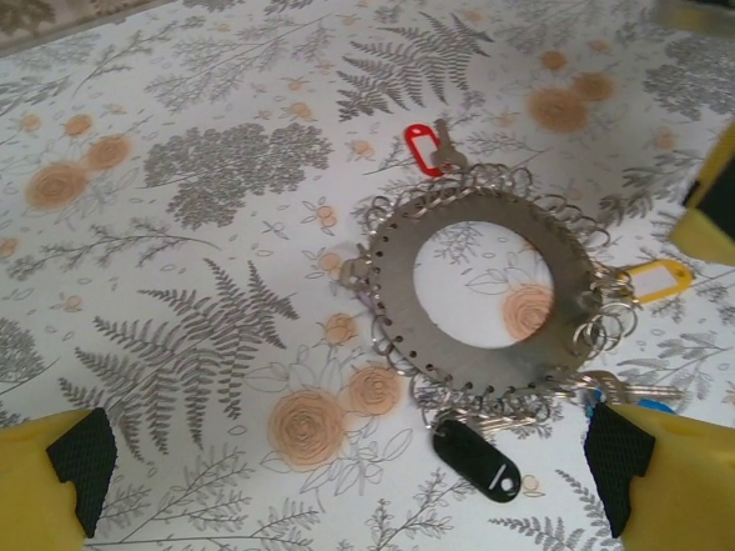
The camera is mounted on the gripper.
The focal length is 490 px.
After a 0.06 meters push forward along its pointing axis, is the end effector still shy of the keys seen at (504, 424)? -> yep
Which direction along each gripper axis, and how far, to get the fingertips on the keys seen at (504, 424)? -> 0.085 meters right; 0.122 meters down; 0.122 meters forward
